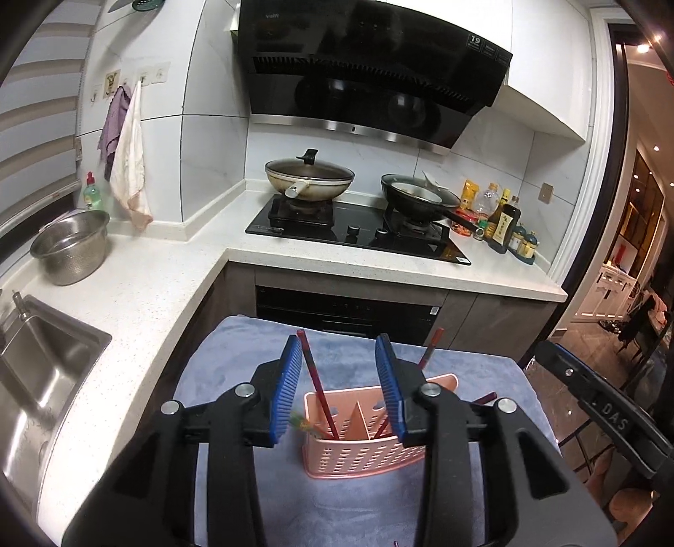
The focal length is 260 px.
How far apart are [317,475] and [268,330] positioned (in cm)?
30.7

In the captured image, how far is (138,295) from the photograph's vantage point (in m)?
0.43

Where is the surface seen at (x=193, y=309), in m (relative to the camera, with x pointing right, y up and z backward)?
(-0.300, -0.076, -0.479)

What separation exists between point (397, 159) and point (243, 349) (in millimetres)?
1033

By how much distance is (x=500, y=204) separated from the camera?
1.00m

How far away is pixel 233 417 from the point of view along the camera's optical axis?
0.07 meters

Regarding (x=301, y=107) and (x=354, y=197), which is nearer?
(x=301, y=107)

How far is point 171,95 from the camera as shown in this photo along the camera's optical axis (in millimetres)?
436

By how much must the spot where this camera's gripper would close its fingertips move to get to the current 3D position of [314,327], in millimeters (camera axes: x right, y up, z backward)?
(-76, -146, -709)

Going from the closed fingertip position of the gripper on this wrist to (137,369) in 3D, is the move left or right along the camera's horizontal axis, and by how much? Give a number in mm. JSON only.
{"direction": "left", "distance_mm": 315}

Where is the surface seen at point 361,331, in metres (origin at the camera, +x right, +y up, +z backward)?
(0.082, -0.197, -0.852)

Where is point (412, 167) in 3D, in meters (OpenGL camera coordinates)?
(0.353, 0.499, -1.112)

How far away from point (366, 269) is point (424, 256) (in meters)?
0.23

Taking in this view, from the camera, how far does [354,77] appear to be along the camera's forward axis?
2.449 feet

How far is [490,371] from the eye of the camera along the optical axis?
473mm

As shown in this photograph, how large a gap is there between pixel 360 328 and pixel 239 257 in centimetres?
44.4

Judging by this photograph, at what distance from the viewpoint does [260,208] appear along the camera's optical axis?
957mm

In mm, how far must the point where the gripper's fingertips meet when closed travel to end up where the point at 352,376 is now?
349

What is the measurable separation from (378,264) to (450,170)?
76.2 cm

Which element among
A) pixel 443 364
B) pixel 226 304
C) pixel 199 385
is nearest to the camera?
pixel 199 385

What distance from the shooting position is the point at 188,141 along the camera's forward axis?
1.795 ft

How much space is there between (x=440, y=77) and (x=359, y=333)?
3.043 feet

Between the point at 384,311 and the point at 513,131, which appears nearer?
the point at 384,311

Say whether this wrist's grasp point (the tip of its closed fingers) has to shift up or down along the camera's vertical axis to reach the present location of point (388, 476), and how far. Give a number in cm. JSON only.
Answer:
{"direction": "down", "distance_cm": 25.5}

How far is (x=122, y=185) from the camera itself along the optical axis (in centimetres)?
49.0

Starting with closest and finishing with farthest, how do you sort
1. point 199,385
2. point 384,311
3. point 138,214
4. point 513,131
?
point 199,385 < point 138,214 < point 384,311 < point 513,131

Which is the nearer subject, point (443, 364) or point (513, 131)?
point (443, 364)
